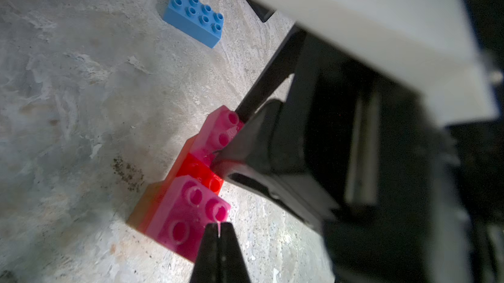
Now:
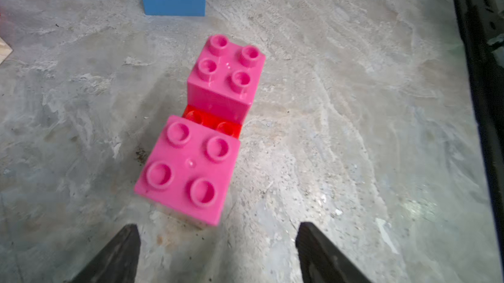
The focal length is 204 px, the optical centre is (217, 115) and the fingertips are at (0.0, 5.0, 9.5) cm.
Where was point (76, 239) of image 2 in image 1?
[30, 230]
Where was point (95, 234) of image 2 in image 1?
[51, 230]
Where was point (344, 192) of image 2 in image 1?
[261, 243]
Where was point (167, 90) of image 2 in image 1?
[160, 107]
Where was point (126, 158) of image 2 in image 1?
[103, 162]
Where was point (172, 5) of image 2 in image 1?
[190, 27]
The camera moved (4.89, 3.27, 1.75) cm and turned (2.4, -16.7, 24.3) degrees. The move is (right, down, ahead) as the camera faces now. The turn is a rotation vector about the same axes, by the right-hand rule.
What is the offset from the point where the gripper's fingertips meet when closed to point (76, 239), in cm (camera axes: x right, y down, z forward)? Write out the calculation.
Same point in image 1: (30, 230)
Lens distortion: small
With the camera's turn undone = (30, 230) rotated by (-2.4, 16.7, -24.3) degrees = (166, 270)
Shift in x = 166 − 76 = 90 px
Pixels from centre = 166 − 217 = -51 px
Depth = (focal length × move right − pixels from centre × move ahead) / shift = (204 × 4.89 − (-51) × 1.75) / 90 = (997.56 − (-89.25)) / 90 = 1086.81 / 90 = 12.1 cm
Right of the camera ≈ -8.3 cm
Down from the camera ≈ 6.9 cm
Offset = (right, down, depth) − fingertips = (-8.3, 6.9, 12.1) − (0.0, 5.0, 9.5) = (-8.3, 1.9, 2.6) cm
Would closing now pinch that exact spot? no
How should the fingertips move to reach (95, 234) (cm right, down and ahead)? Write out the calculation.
Same point in image 1: (51, 230)
Lens distortion: small
With the camera's turn undone = (51, 230) rotated by (-2.4, 16.7, -24.3) degrees = (181, 266)
Shift in x = 181 − 95 = 86 px
Pixels from centre = 181 − 217 = -36 px
Depth = (focal length × move right − pixels from centre × move ahead) / shift = (204 × 4.89 − (-36) × 1.75) / 86 = (997.56 − (-63)) / 86 = 1060.56 / 86 = 12.3 cm
Right of the camera ≈ -7.4 cm
Down from the camera ≈ 6.7 cm
Offset = (right, down, depth) − fingertips = (-7.4, 6.7, 12.3) − (0.0, 5.0, 9.5) = (-7.4, 1.7, 2.8) cm
Would closing now pinch that exact spot? no
